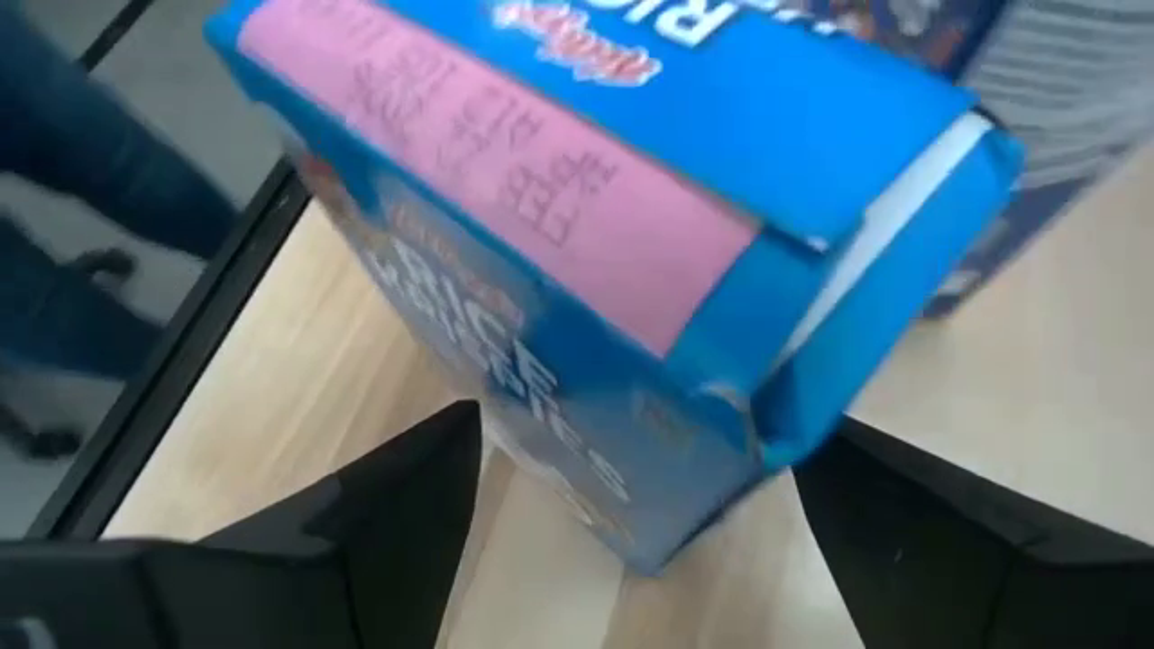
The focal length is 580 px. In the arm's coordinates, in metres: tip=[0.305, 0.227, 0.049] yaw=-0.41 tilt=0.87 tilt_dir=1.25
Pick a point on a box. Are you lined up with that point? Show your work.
Box: pixel (1052, 56)
Spot straight below the gripper: (640, 427)
Error right in the image ≈ 0.056 m
Error up in the image ≈ 0.030 m
Image right, in the arm's axes = (cos(yaw), sin(yaw)) = (cos(-0.41), sin(-0.41)) = (0.917, -0.399)
Image up, in the arm's axes = (-sin(yaw), cos(yaw)) = (0.399, 0.917)
Move = error right × image right + error up × image up = 0.056 × (0.917, -0.399) + 0.030 × (0.399, 0.917) = (0.063, 0.005) m
New position = tip + move = (0.305, 0.227) + (0.063, 0.005) = (0.368, 0.232) m
Distance to move = √(0.063² + 0.005²) = 0.063 m
Lined up (within 0.02 m)? 0.063 ≥ 0.02, so no
